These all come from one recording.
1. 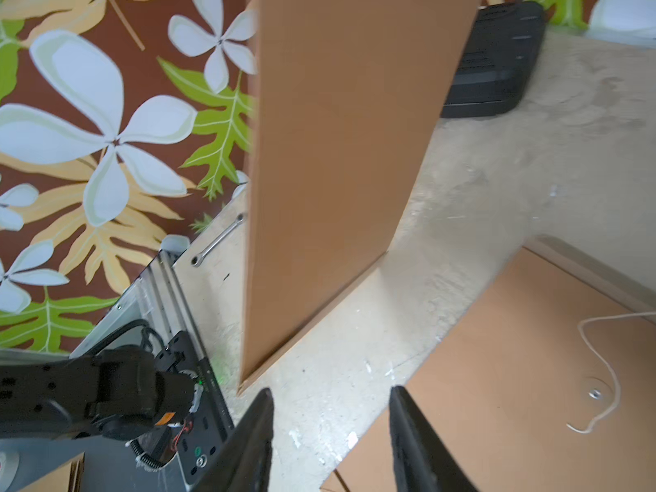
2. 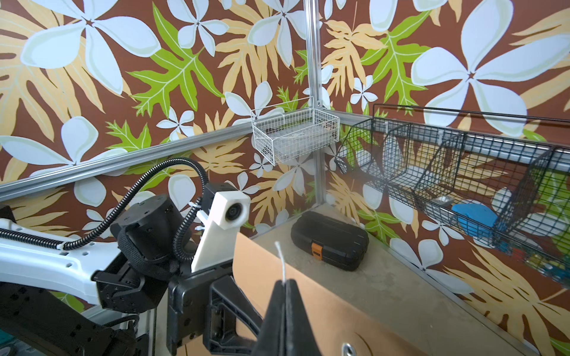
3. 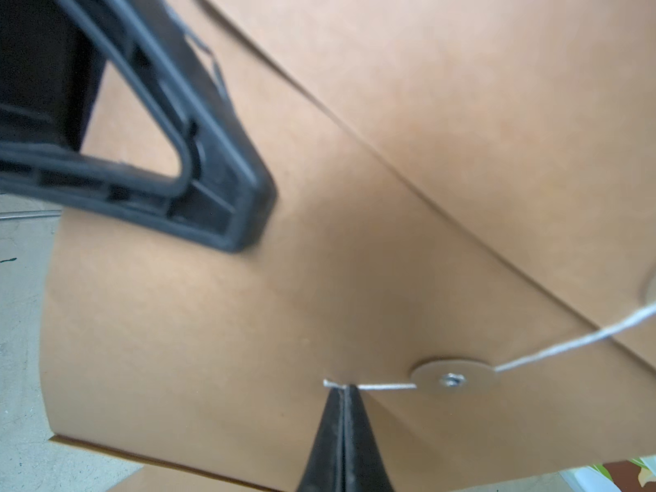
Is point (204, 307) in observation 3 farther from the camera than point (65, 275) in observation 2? no
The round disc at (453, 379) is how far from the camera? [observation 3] 8.4 centimetres
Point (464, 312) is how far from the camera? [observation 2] 48.8 centimetres
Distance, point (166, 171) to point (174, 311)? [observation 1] 24.7 centimetres
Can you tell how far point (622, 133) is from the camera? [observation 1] 32.2 centimetres
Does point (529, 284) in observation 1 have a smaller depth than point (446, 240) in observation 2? yes
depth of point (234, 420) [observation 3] 11.9 centimetres
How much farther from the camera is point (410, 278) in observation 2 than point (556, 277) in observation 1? 28.8 centimetres
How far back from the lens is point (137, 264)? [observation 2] 22.6 centimetres
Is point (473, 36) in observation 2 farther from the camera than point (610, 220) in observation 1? yes
